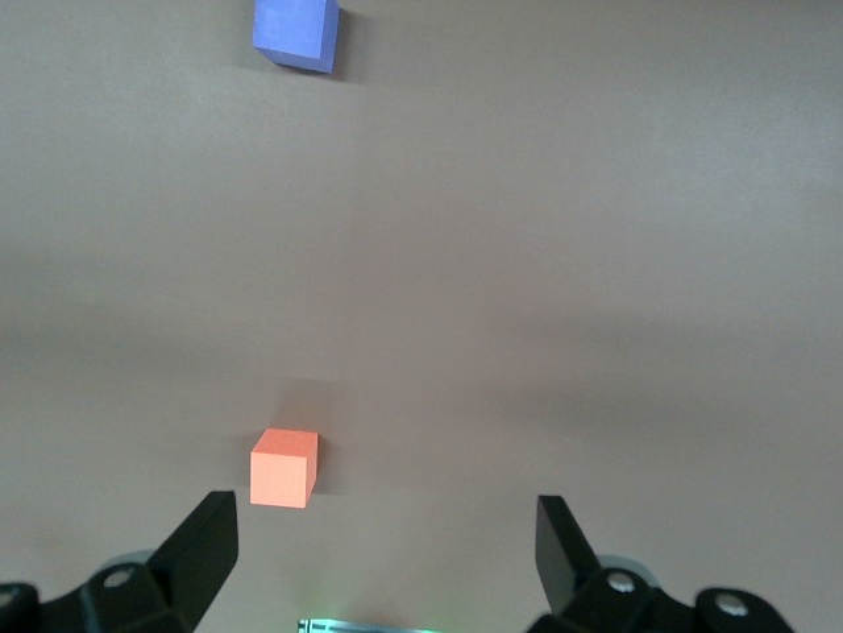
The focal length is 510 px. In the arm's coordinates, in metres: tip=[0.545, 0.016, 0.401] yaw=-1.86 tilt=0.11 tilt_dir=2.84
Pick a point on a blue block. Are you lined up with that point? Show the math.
Blue block: pixel (294, 32)
Where the gripper would land: (411, 288)
Error right in the image: about -0.096 m
Error up in the image: about 0.236 m
Image right, in the arm's axes = (cos(yaw), sin(yaw)) = (cos(-1.86), sin(-1.86)) = (-0.285, -0.958)
Image up, in the arm's axes = (-sin(yaw), cos(yaw)) = (0.958, -0.285)
Move = error right * image right + error up * image up = -0.096 * (-0.285, -0.958) + 0.236 * (0.958, -0.285) = (0.253, 0.025) m
Goal = tip + move = (0.545, 0.016) + (0.253, 0.025) = (0.798, 0.041) m
Length of the move = sqrt(0.253^2 + 0.025^2) = 0.254 m
Lined up (within 0.02 m)? 0.254 >= 0.02, so no
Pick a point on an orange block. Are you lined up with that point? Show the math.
Orange block: pixel (285, 454)
Where the gripper would land: (411, 288)
Error right in the image: about -0.138 m
Error up in the image: about -0.171 m
Image right, in the arm's axes = (cos(yaw), sin(yaw)) = (cos(-1.86), sin(-1.86)) = (-0.285, -0.958)
Image up, in the arm's axes = (-sin(yaw), cos(yaw)) = (0.958, -0.285)
Move = error right * image right + error up * image up = -0.138 * (-0.285, -0.958) + (-0.171) * (0.958, -0.285) = (-0.124, 0.181) m
Goal = tip + move = (0.545, 0.016) + (-0.124, 0.181) = (0.421, 0.197) m
Length of the move = sqrt((-0.124)^2 + 0.181^2) = 0.219 m
Lined up (within 0.02 m)? 0.219 >= 0.02, so no
